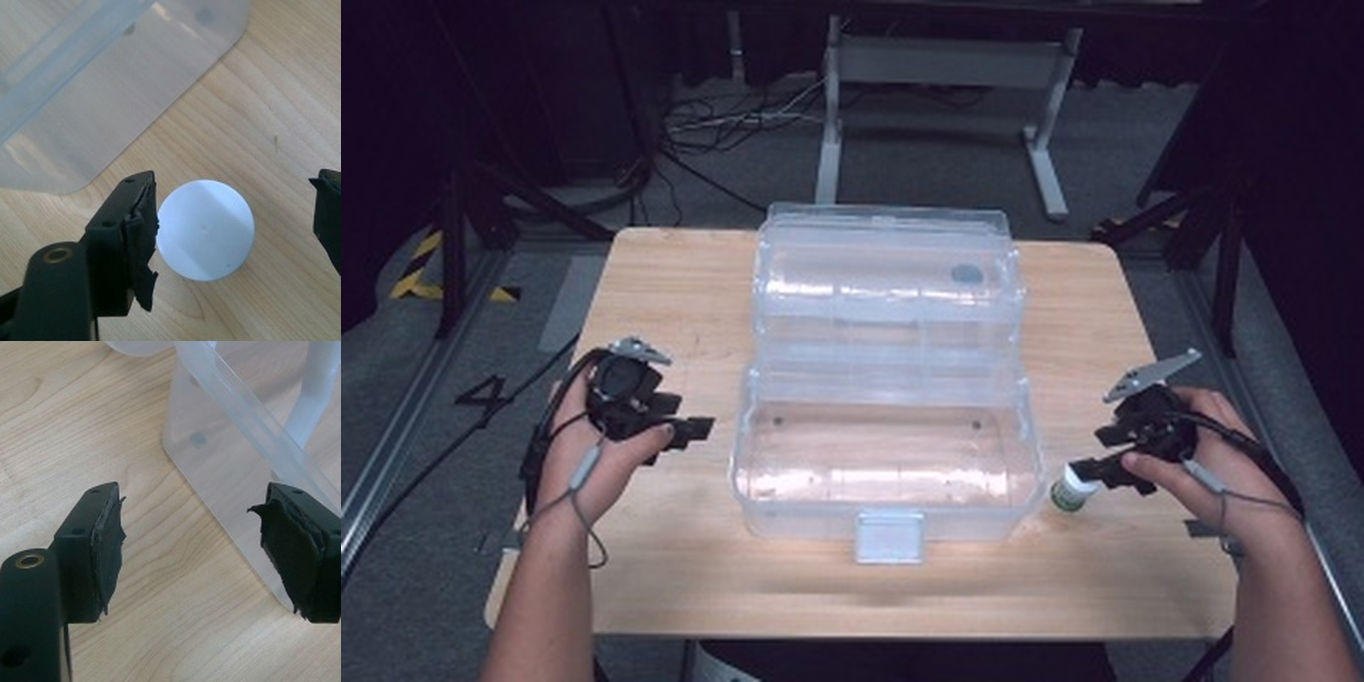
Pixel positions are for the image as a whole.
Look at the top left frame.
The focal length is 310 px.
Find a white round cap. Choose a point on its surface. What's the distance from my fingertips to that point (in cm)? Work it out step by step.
Where the fingertips would meet: at (235, 188), depth ≈ 11.2 cm
White round cap: at (205, 229), depth ≈ 12.5 cm
Ahead = object depth - fingertip depth = 12.5 - 11.2 = 1.3 cm
Right of the fingertips ≈ -1.1 cm
Down from the fingertips ≈ 1.7 cm
Total distance = √(ahead² + right² + down²) = √(1.3² + (-1.1)² + 1.7²) = 2.4 cm
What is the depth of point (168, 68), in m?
0.191
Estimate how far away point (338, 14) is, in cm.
19.7
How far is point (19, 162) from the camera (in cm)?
18.3
